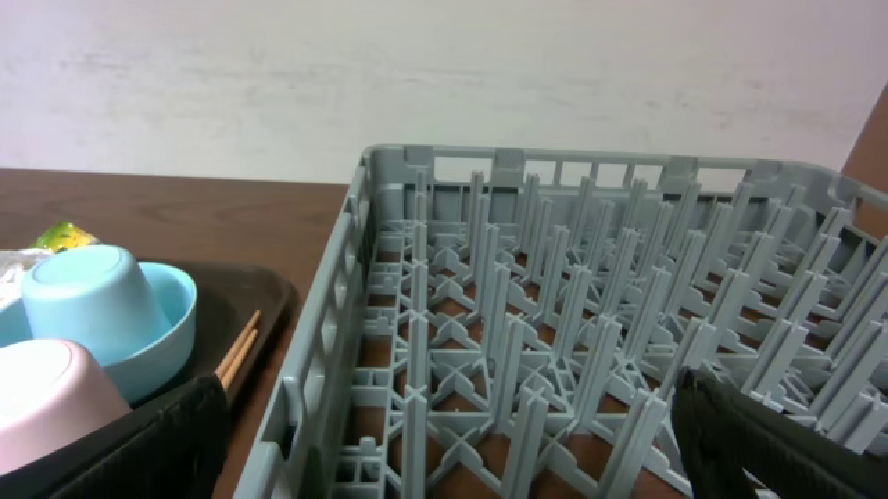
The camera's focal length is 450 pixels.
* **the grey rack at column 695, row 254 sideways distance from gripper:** 21.0 cm to the right
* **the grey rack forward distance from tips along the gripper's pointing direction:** 26.4 cm
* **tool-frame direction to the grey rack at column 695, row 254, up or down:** down
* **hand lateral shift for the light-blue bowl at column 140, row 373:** 18.7 cm to the left
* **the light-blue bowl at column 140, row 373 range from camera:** 27.8 cm
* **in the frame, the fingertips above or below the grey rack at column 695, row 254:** below
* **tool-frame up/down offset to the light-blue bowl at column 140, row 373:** 11.6 cm down
